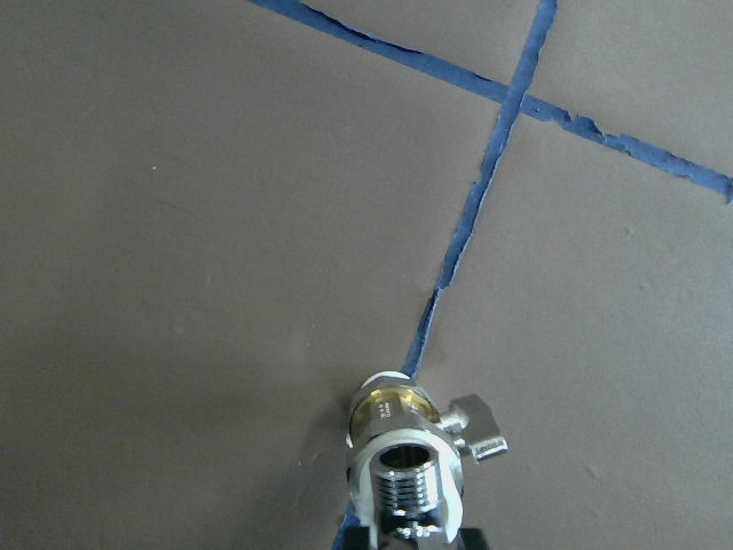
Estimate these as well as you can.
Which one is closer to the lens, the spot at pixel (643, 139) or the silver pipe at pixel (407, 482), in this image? The silver pipe at pixel (407, 482).
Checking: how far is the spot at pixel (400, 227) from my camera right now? 26.9 cm.
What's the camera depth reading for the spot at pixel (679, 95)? 27.7 cm.
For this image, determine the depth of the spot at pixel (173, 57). 26.3 cm.
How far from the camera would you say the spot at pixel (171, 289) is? 26.2 cm.
